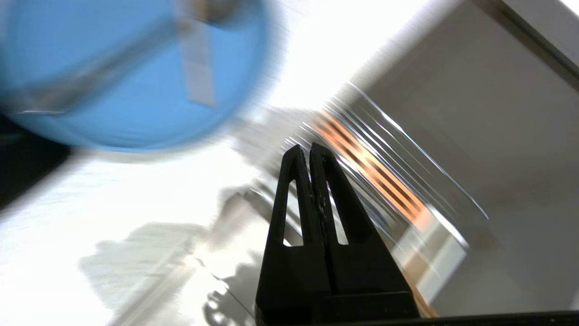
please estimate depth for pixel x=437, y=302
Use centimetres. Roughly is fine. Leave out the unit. 52
